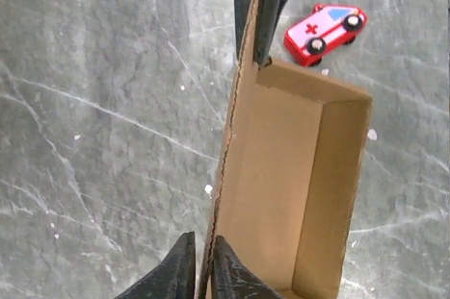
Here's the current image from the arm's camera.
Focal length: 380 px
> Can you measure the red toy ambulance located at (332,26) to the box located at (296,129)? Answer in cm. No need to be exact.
approx 10 centimetres
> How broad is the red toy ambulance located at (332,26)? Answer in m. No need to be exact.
Probably around 0.04 metres.
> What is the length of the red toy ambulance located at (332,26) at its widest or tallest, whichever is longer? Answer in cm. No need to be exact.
Maybe 7 centimetres.
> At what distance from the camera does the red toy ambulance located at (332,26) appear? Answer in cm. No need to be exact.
I'd say 33 centimetres.
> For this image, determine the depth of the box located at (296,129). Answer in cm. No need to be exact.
Looks like 32 centimetres.
